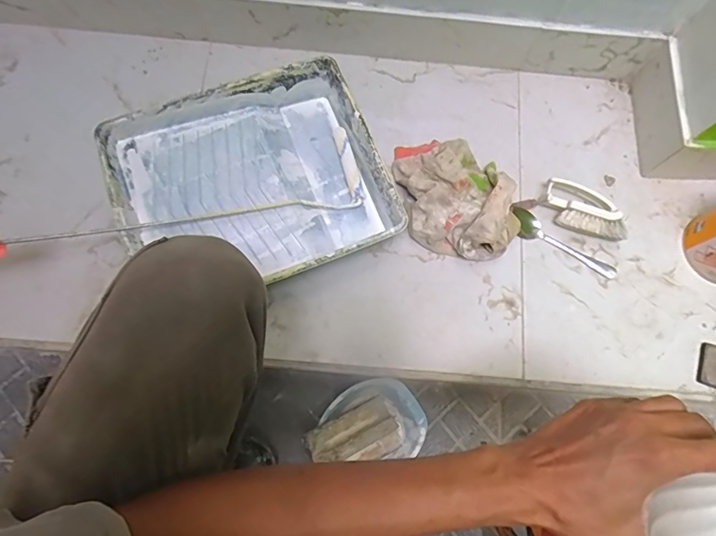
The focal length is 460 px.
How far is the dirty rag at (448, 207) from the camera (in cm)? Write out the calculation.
Edge pixels: (395, 181), (515, 181)
True span across the line of sight ~ 16.7 cm
Span in the image = 515 - 395 = 120 px
Depth = focal length * true span / span in the image = 460 * 16.7 / 120 = 64.0 cm
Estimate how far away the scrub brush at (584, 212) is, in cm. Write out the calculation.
Edge pixels: (540, 198), (626, 229)
True span across the line of sight ~ 13.1 cm
Span in the image = sqrt((626 - 540)**2 + (229 - 198)**2) = 91 px
Depth = focal length * true span / span in the image = 460 * 13.1 / 91 = 66.2 cm
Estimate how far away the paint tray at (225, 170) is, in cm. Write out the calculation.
Edge pixels: (117, 221), (374, 141)
True span across the line of sight ~ 37.2 cm
Span in the image = sqrt((374 - 117)**2 + (221 - 141)**2) = 269 px
Depth = focal length * true span / span in the image = 460 * 37.2 / 269 = 63.6 cm
